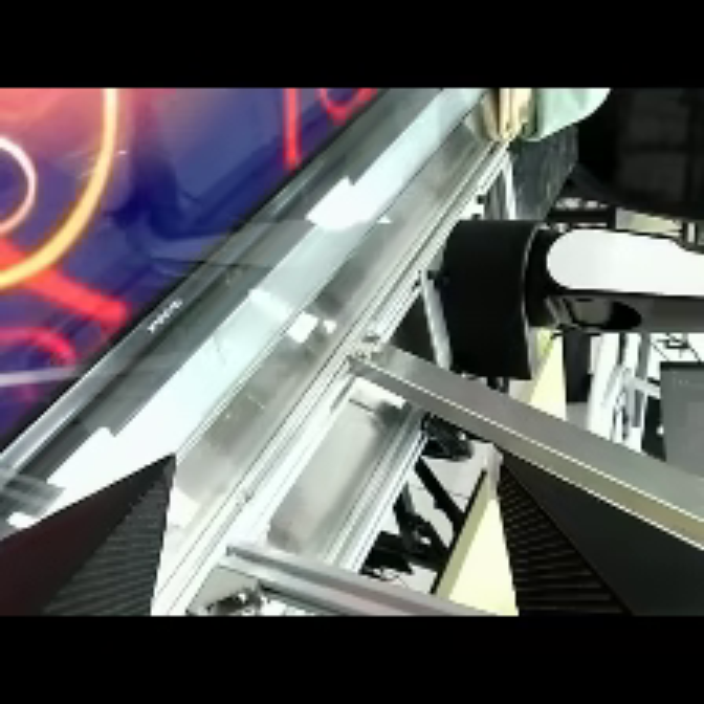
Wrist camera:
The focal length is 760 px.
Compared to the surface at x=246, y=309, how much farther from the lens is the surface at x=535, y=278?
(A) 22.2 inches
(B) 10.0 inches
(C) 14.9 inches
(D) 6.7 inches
(D)
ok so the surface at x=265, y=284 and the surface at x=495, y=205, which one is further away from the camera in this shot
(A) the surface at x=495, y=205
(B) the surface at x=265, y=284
(A)
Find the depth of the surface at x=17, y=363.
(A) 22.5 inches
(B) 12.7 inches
(B)
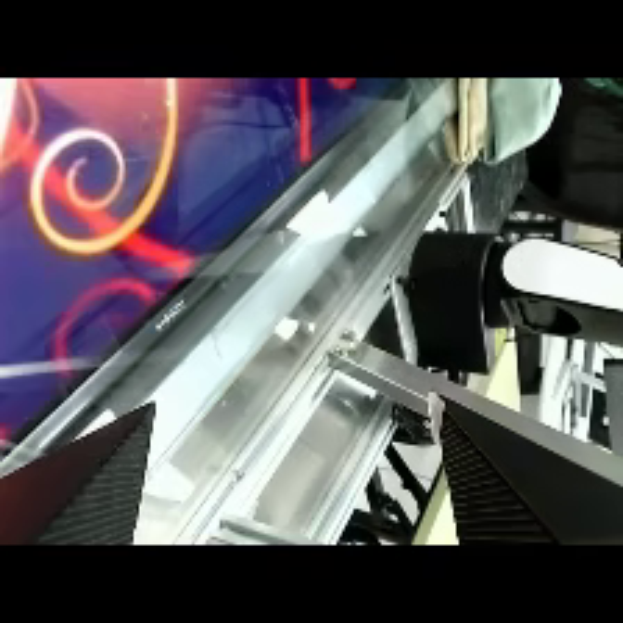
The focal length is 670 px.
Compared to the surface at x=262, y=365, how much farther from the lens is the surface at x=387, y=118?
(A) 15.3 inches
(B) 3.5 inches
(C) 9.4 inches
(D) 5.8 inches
(D)
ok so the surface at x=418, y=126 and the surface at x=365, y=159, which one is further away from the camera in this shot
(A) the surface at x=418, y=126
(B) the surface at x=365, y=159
(A)
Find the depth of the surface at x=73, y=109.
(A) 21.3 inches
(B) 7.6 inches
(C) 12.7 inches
(C)
